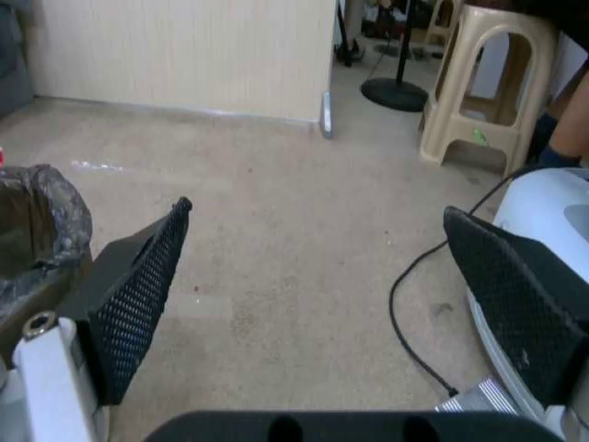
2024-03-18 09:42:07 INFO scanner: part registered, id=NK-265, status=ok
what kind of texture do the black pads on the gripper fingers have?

a mesh-like, dotted texture

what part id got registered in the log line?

the registered part id is NK-265.

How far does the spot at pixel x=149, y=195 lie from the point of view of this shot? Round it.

Looks like 85 cm.

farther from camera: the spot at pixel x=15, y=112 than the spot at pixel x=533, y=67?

Yes.

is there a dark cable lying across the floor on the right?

yes, a dark cable runs across the floor there.

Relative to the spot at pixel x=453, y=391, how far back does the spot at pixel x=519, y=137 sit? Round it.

Close to 55 cm.

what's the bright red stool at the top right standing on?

the stool is actually beige, and it's on the floor

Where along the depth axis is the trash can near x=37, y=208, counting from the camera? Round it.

The depth is 35 cm.

